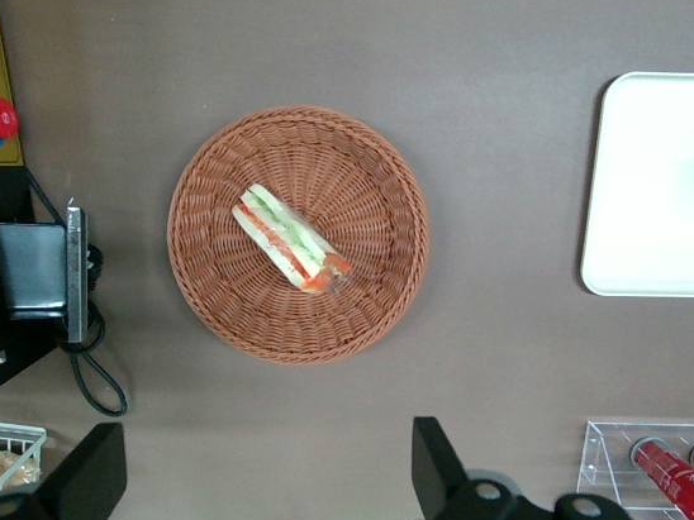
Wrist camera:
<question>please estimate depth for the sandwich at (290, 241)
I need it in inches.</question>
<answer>Looks like 19.8 in.</answer>
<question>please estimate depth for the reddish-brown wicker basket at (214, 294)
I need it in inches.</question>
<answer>Looks like 23.0 in.</answer>
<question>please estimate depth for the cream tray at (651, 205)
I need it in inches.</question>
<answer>Looks like 23.6 in.</answer>
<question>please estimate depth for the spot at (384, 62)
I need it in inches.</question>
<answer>Looks like 22.2 in.</answer>
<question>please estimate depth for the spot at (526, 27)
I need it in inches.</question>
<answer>Looks like 21.9 in.</answer>
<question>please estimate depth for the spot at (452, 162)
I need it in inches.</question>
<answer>Looks like 23.2 in.</answer>
